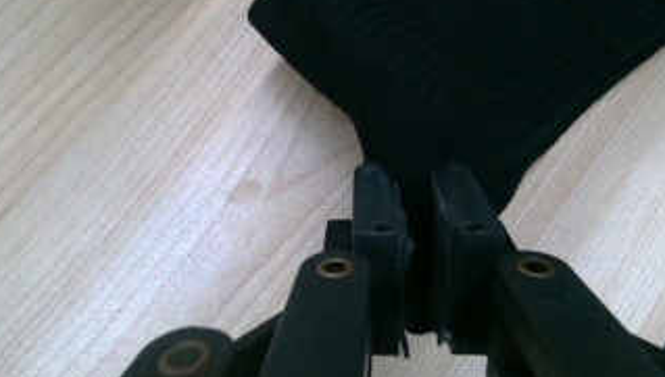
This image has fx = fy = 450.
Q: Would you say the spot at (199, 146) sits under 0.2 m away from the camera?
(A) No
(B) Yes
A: B
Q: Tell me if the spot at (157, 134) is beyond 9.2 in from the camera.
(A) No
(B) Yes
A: A
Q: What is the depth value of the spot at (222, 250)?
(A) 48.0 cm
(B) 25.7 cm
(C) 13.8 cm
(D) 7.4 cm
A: C
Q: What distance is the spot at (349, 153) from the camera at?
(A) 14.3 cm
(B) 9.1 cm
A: A
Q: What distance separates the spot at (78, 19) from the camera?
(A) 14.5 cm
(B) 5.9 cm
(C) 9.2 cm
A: A
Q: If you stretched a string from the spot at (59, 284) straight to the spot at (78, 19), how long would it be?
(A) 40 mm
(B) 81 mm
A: B
